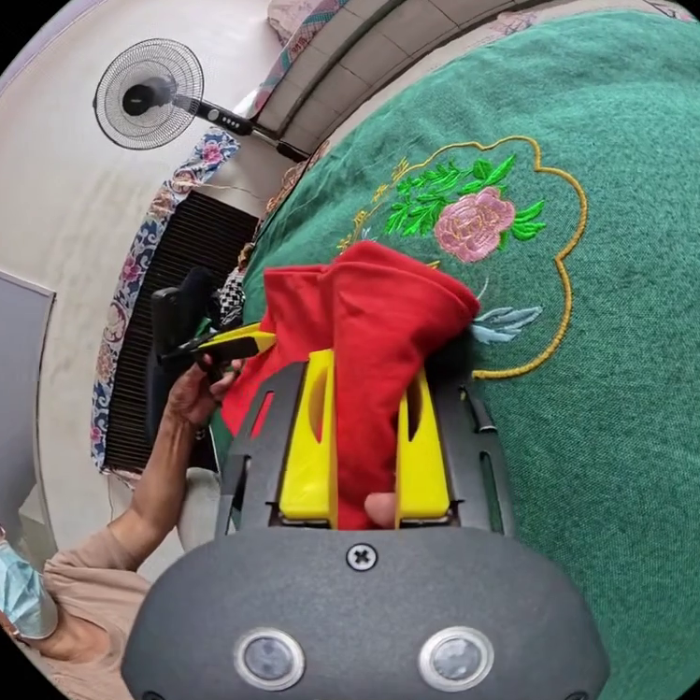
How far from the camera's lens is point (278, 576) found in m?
0.040

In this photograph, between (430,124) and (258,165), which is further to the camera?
(258,165)

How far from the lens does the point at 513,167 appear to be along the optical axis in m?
0.154

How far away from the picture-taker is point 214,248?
1258 mm

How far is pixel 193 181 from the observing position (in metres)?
1.148

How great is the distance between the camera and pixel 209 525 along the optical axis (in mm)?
433

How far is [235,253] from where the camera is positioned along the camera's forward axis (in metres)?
1.315

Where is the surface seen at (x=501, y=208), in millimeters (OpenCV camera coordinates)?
(110, -106, 160)

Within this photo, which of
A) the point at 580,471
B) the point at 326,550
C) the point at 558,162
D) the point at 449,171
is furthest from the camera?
the point at 449,171

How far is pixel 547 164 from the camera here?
0.129 meters

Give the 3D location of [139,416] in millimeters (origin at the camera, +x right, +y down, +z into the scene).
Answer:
(-1103, 329, 1108)

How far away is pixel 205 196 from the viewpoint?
1.191 metres

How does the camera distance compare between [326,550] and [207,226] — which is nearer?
[326,550]

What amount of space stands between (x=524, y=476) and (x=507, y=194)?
0.627 feet

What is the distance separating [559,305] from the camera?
0.115m

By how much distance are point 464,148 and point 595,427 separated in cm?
27.2

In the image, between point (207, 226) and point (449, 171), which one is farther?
point (207, 226)

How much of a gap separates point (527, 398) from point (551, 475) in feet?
0.141

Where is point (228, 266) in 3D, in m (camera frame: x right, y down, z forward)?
(-0.653, -0.444, 1.305)

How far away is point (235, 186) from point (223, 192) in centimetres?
8.8

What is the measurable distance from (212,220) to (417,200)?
1.387 m

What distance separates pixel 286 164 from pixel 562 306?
1833mm

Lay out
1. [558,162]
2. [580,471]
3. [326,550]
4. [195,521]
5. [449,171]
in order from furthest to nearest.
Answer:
[195,521], [449,171], [558,162], [580,471], [326,550]
